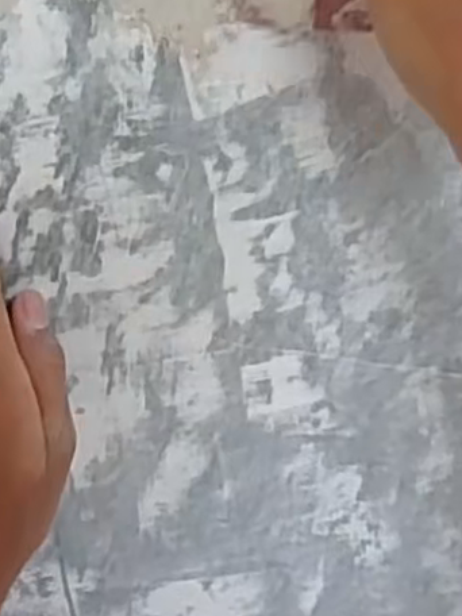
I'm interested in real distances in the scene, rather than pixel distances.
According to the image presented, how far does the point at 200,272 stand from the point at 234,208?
0.030 meters

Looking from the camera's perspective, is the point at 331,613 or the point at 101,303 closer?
the point at 101,303

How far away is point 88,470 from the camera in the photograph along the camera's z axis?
398 millimetres

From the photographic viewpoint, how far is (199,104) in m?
0.359

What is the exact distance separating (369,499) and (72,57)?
0.241m

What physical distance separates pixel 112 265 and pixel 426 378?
0.502ft

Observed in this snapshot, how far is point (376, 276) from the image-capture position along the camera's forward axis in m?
0.406

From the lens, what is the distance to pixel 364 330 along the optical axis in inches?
16.27

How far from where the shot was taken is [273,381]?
0.409 m

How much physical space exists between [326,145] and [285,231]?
0.039 meters

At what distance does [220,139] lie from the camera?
367mm

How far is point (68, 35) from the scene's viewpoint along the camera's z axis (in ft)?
1.098

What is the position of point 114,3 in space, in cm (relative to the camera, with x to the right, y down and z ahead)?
(-4.4, -11.5, 33.6)

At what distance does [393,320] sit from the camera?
41.5cm

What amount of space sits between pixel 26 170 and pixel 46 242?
30 mm

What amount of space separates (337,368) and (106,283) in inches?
4.37

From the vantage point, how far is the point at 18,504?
1.155 ft

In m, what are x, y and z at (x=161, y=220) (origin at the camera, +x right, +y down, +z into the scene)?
(-0.028, -0.035, 0.371)

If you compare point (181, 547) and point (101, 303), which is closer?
point (101, 303)

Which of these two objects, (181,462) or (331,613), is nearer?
(181,462)

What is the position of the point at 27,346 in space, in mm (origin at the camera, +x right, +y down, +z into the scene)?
(-79, 15, 353)
